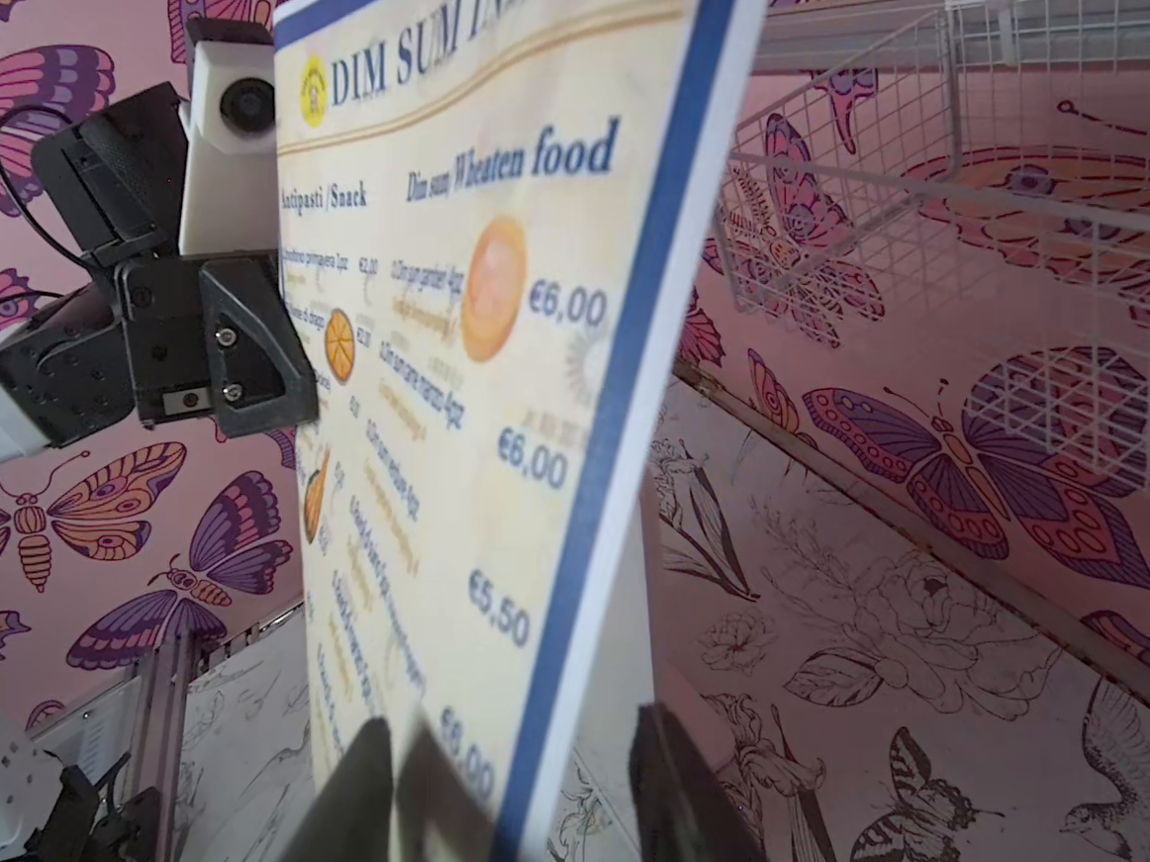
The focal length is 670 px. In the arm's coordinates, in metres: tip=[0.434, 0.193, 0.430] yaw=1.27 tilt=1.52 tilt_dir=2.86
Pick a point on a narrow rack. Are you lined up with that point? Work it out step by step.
Narrow rack: at (1125, 204)
Where the gripper would land if lowered vertically: (519, 755)
Error right in the image ≈ 0.279 m
Error up in the image ≈ 0.275 m
Image right, in the arm's axes = (cos(yaw), sin(yaw)) = (cos(1.27), sin(1.27)) = (0.296, 0.955)
Image up, in the arm's axes = (-sin(yaw), cos(yaw)) = (-0.955, 0.296)
Move = error right × image right + error up × image up = 0.279 × (0.296, 0.955) + 0.275 × (-0.955, 0.296) = (-0.180, 0.348) m
New position = tip + move = (0.434, 0.193) + (-0.180, 0.348) = (0.254, 0.541) m
Length of the move = √((-0.180)² + 0.348²) = 0.392 m
Lined up (within 0.02 m)? 0.392 ≥ 0.02, so no
